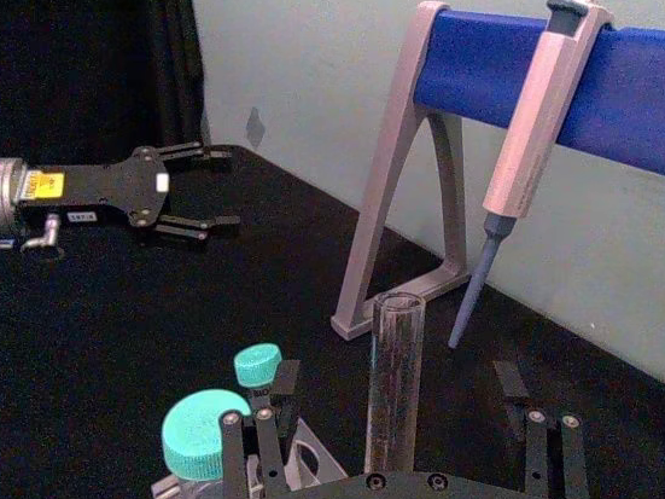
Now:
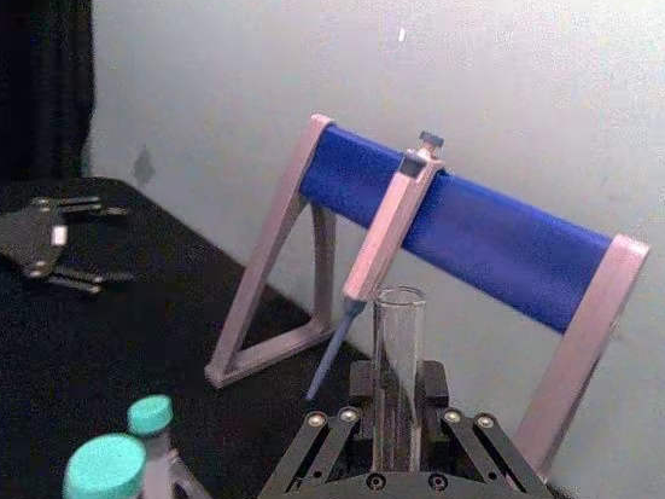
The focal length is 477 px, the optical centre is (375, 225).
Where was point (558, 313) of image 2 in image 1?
out of view
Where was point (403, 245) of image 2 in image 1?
[559, 140]
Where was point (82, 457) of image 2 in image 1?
[178, 416]
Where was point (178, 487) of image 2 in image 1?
[306, 451]
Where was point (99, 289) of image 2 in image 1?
[207, 235]
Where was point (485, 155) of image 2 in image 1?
[660, 14]
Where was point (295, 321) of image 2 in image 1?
[424, 266]
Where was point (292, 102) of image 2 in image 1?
[395, 14]
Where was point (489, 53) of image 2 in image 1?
out of view
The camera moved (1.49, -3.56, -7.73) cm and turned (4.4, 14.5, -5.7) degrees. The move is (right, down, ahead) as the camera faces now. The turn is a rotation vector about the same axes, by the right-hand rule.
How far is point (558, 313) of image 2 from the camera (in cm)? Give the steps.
Match in image 1: out of view, so can't triangulate
Depth ≈ 30.6 cm
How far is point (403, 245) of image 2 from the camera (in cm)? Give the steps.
Match in image 1: (559, 140)
Lens distortion: small
Corrected for the turn = (559, 140) rotated by (-4.4, -14.5, 5.7) degrees = (434, 193)
Shift in y = 193 − 245 = -52 px
Pixels from centre = 193 − 225 = -32 px
Depth = (focal length × move down − pixels from centre × move ahead) / shift = (477 × (-3.56) − (-32) × (-7.73)) / (-52) = (-1698.12 − 247.36) / (-52) = -1945.48 / (-52) = 37.4 cm
